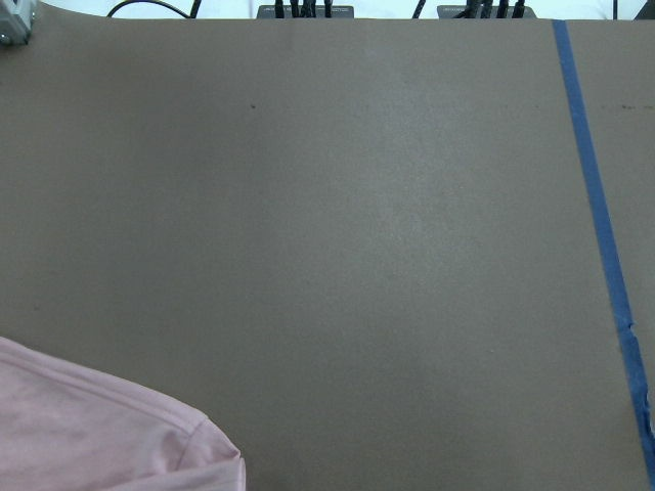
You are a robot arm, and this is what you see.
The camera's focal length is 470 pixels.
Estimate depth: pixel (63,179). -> Approx. 293 millimetres.
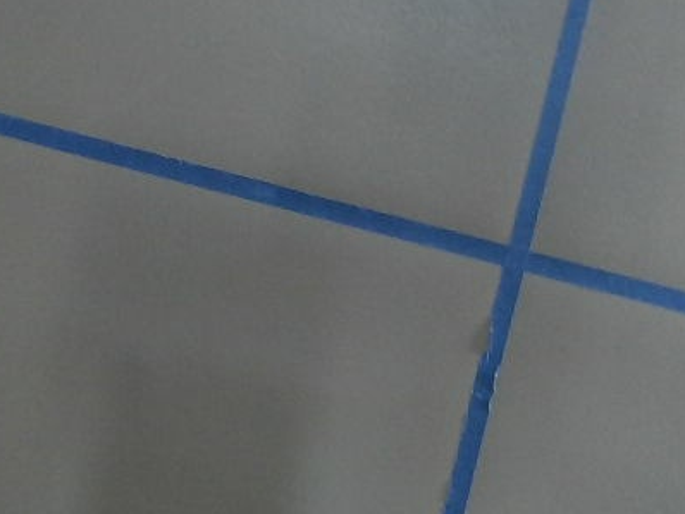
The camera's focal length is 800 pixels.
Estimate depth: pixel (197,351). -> Approx. 372 millimetres.
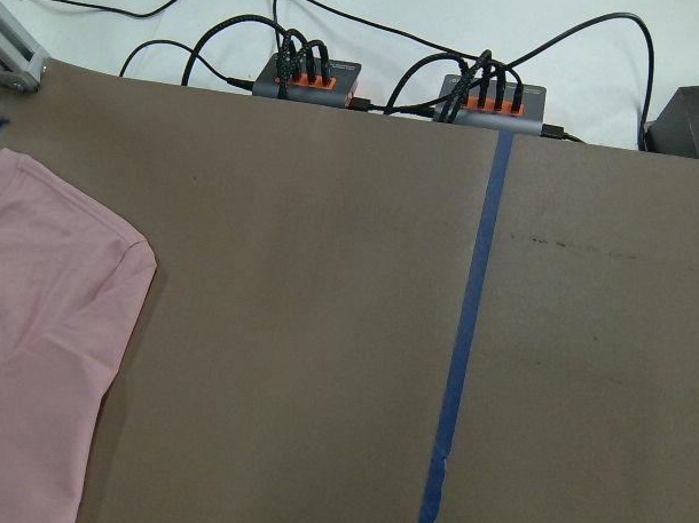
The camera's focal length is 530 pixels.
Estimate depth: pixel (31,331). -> Approx. 369 millimetres.
